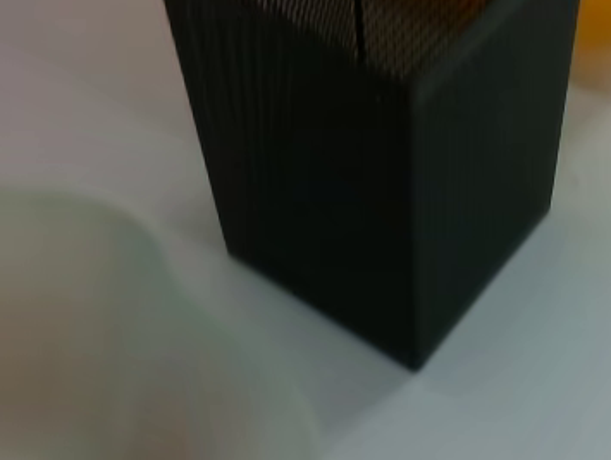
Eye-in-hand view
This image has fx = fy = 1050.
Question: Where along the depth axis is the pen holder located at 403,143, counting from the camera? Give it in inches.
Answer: Approx. 8.5 in

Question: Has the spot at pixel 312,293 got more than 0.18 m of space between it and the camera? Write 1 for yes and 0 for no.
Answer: 1

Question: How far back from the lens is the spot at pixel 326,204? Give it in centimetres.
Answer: Approx. 25.5 cm

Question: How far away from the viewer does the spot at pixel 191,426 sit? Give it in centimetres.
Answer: Approx. 25.5 cm

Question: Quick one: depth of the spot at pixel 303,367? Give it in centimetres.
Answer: Approx. 29.4 cm

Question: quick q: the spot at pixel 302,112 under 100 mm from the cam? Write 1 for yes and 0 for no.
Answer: 0

